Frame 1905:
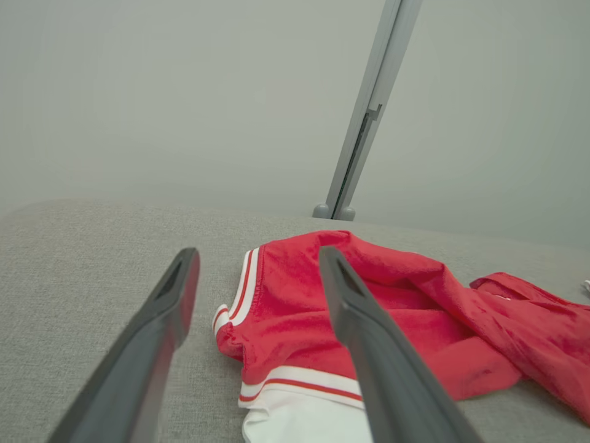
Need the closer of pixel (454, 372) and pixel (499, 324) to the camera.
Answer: pixel (454, 372)
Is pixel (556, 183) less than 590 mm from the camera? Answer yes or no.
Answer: No
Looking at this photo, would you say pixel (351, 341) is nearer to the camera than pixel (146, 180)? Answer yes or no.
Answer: Yes
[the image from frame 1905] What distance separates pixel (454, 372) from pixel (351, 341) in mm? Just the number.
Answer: 185
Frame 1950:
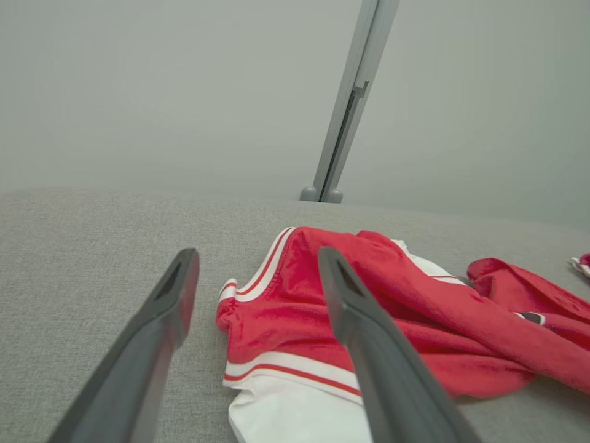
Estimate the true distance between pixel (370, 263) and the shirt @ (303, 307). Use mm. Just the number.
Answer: 74
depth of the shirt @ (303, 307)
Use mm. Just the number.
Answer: 224
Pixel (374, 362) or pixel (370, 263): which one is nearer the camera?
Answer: pixel (374, 362)
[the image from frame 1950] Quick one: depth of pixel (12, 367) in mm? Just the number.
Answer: 173
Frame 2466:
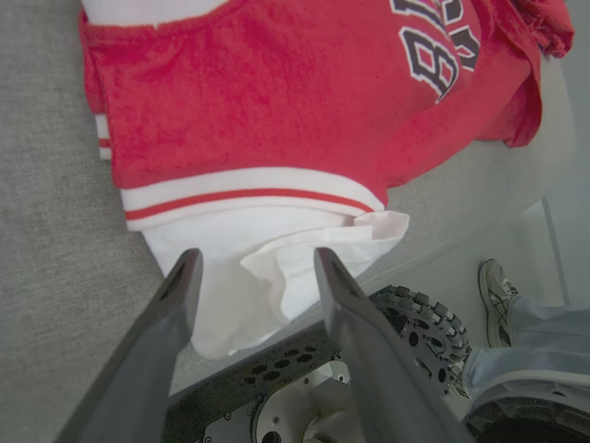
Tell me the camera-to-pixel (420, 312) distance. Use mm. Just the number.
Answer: 511
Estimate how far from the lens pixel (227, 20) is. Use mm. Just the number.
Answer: 119
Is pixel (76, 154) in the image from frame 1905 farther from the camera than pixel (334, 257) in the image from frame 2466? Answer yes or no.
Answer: Yes
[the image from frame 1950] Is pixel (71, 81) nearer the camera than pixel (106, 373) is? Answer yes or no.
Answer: No
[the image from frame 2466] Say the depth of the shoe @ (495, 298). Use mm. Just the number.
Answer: 932
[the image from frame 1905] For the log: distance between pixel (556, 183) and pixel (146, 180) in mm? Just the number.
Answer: 1054
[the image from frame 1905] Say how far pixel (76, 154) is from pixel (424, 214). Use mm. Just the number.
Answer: 882
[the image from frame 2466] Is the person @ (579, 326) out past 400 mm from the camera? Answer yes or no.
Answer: Yes
